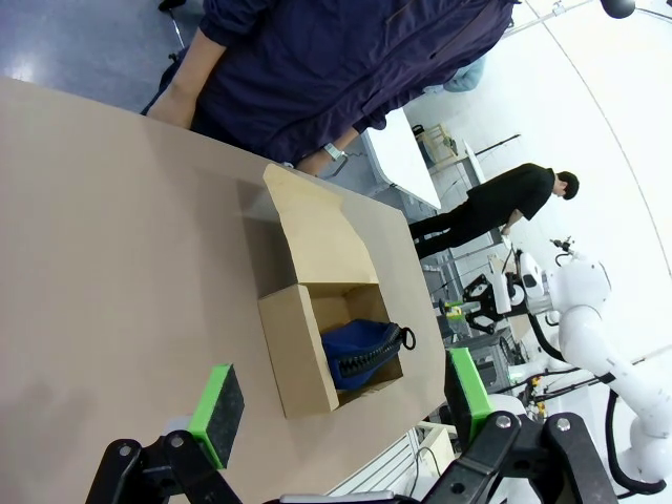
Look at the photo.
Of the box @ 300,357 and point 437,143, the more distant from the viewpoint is point 437,143.
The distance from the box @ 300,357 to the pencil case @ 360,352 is 83 mm.
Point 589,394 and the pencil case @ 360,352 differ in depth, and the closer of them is the pencil case @ 360,352.
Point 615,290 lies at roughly 3173 mm from the camera.
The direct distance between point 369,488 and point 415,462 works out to 261 mm.
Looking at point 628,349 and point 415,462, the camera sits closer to point 415,462.
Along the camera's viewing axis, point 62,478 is 247 mm out.
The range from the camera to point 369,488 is 802 mm.
